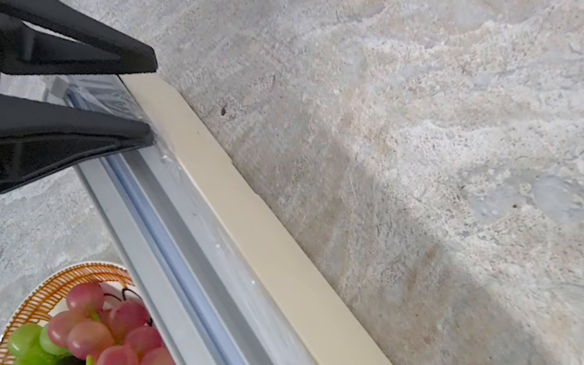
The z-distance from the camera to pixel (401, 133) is 223 mm.
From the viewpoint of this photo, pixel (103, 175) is 216 mm away.
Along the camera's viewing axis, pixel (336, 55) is 259 mm out.
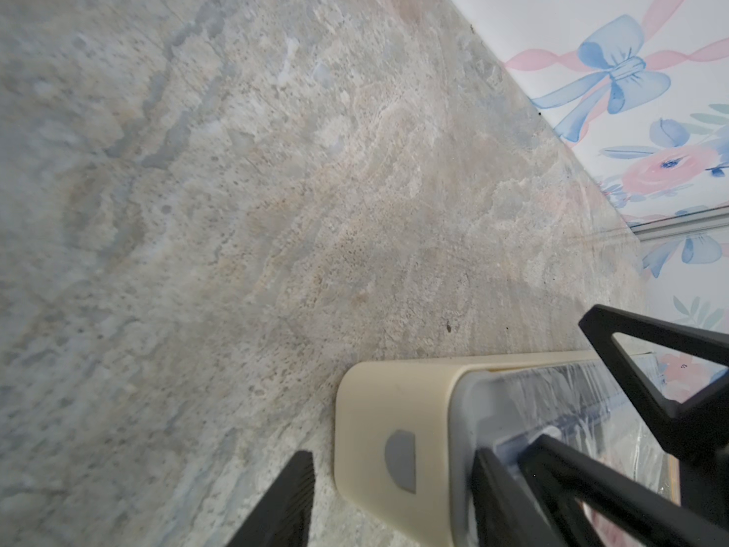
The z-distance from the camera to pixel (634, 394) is 154 mm.
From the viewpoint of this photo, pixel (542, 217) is 306 mm away.
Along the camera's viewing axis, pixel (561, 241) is 334 mm out.
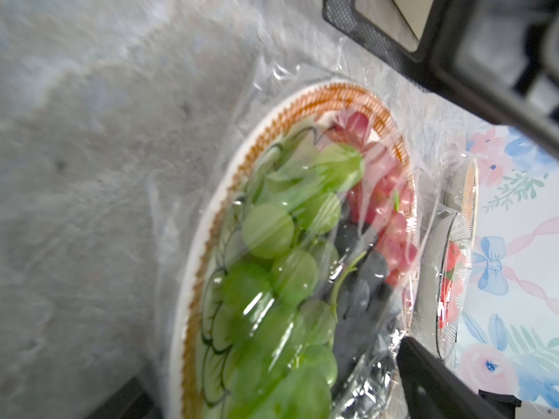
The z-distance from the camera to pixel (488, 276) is 588 mm.
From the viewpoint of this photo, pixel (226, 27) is 104 mm away.
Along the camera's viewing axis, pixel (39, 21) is 69 mm out.
